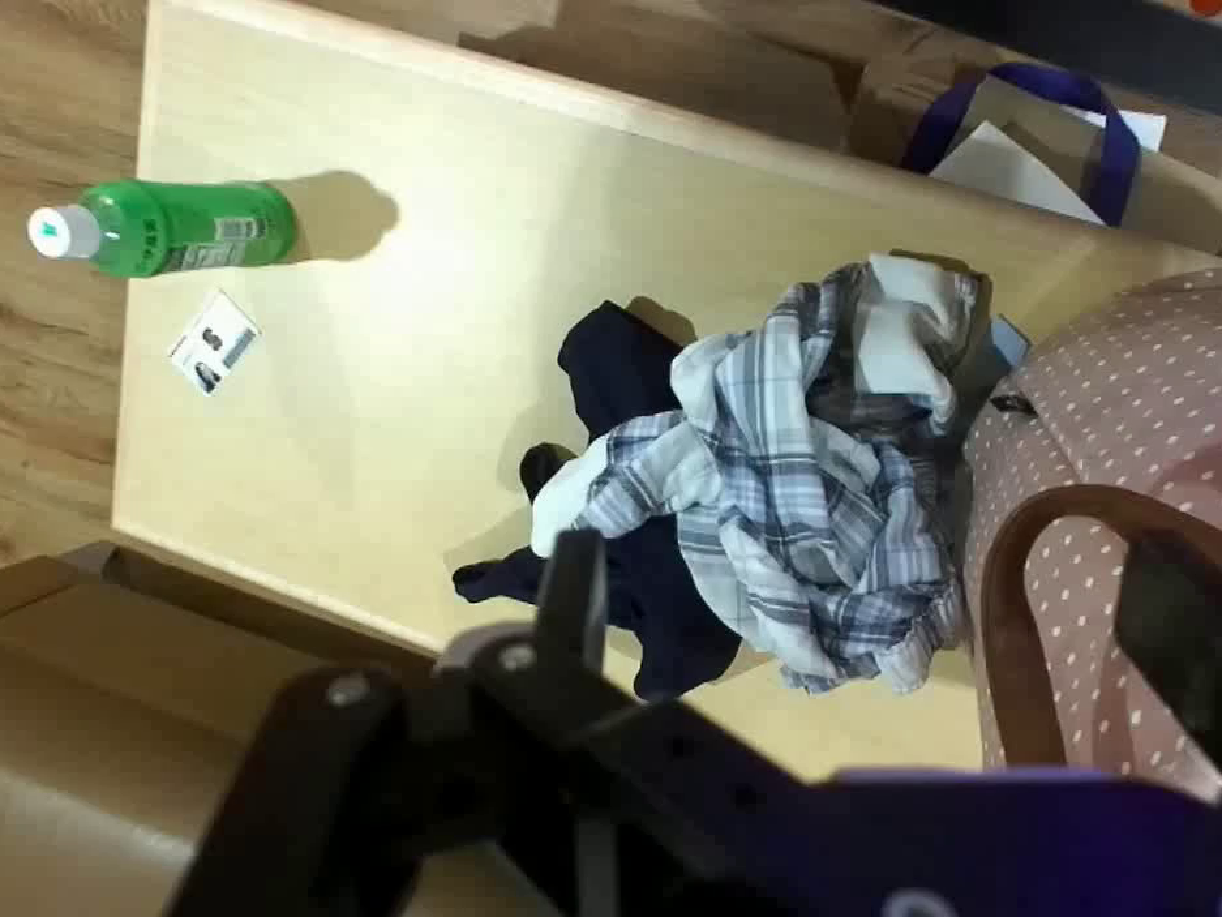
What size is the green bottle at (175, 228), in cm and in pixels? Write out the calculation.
True size ≈ 19.2 cm
Edges: (29, 228), (296, 228)
Apparent size = 296 − 29 = 267 px
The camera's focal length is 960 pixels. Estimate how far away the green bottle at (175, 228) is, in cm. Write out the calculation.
Distance from the camera = focal length × true size ÷ apparent size = 960 × 19.2 ÷ 267 = 69.0 cm
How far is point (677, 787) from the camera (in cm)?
8.6
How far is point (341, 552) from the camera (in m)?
0.853
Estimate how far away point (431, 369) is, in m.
0.786
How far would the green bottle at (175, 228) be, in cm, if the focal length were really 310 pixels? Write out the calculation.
Distance from the camera = focal length × true size ÷ apparent size = 310 × 19.2 ÷ 267 = 22.3 cm
